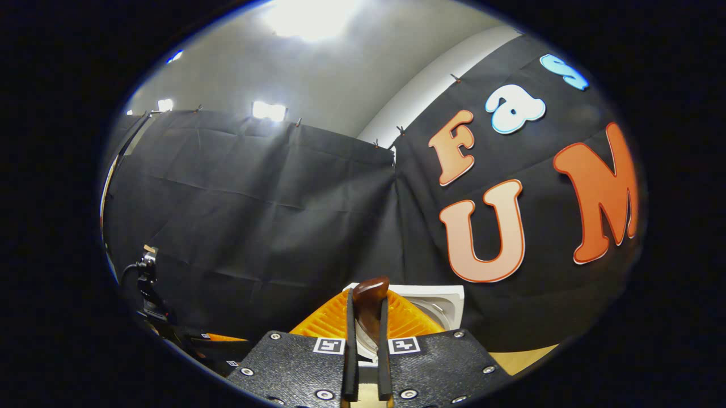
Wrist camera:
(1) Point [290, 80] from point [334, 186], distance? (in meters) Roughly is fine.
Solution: 1.44 meters.
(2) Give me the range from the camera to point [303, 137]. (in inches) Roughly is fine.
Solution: 42 inches.
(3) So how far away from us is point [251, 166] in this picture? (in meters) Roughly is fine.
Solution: 0.82 meters.
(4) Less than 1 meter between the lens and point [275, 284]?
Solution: Yes.
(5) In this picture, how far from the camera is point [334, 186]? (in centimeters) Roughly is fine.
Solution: 100 centimeters.
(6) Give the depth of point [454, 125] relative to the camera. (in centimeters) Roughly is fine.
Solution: 68 centimeters.
